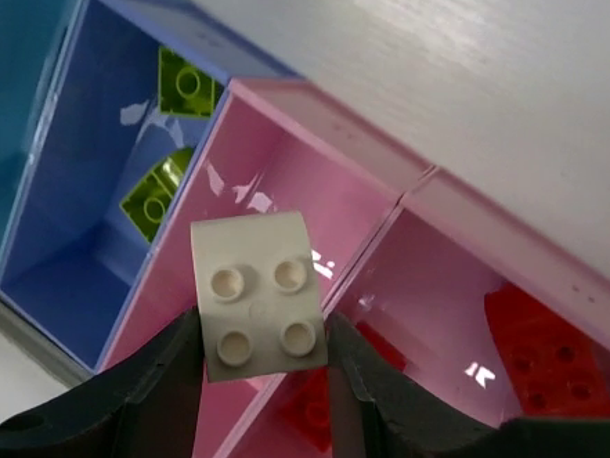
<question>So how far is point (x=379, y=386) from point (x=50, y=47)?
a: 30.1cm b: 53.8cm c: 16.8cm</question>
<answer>a</answer>
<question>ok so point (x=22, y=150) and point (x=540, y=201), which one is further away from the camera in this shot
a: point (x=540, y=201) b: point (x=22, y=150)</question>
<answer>b</answer>
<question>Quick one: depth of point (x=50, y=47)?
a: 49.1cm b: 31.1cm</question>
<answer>b</answer>
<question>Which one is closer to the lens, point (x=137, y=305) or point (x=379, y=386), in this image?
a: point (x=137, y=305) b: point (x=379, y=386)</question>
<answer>b</answer>
